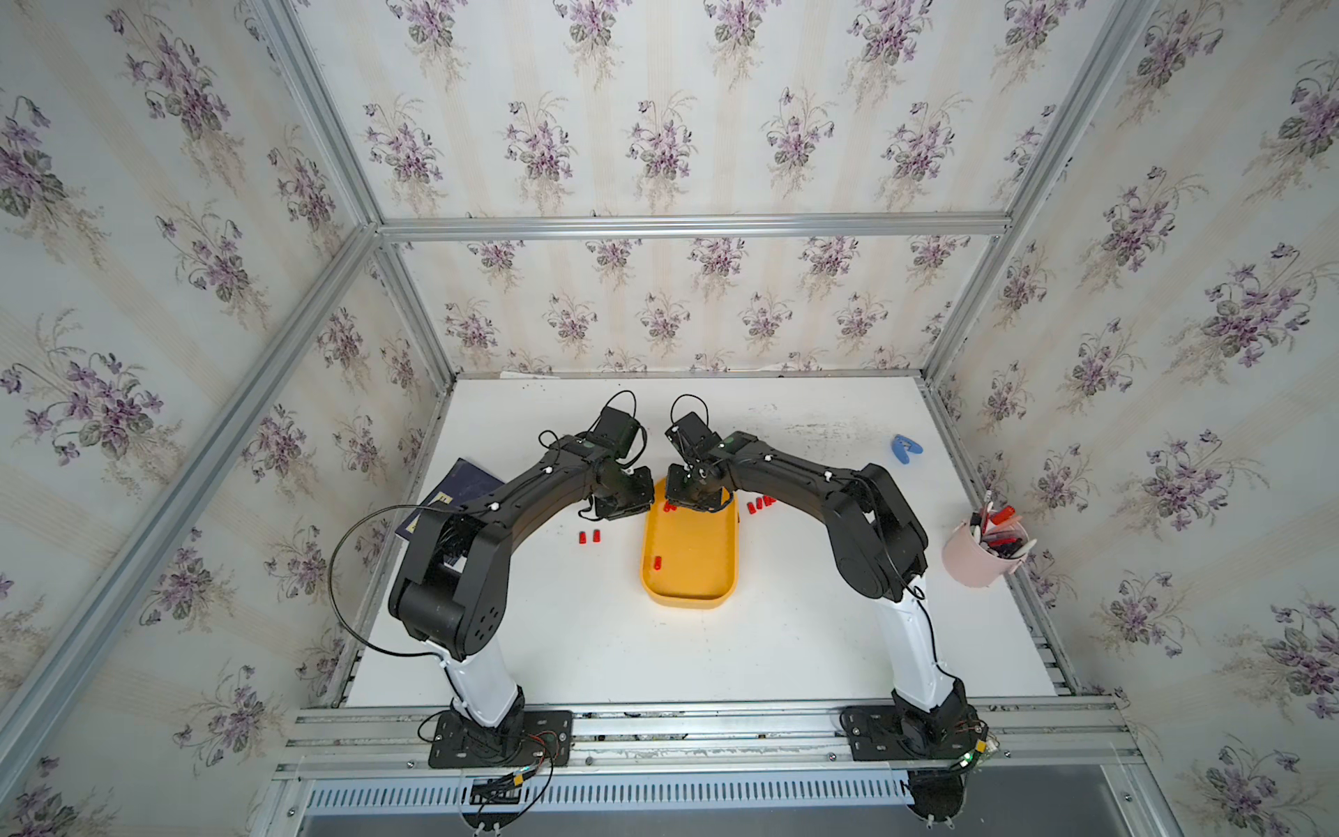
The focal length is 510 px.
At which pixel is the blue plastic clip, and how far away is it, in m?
(901, 446), 1.084 m
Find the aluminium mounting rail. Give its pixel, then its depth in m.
(1040, 734), 0.766 m
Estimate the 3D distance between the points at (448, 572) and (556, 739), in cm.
39.4
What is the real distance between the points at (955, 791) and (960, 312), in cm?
89.1
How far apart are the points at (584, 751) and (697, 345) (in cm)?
83.3
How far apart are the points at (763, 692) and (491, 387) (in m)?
0.882
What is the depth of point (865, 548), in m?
0.548
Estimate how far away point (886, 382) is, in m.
1.249
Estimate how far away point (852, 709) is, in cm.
76.6
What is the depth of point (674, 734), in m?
0.765
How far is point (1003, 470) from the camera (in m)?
1.042
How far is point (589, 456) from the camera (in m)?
0.660
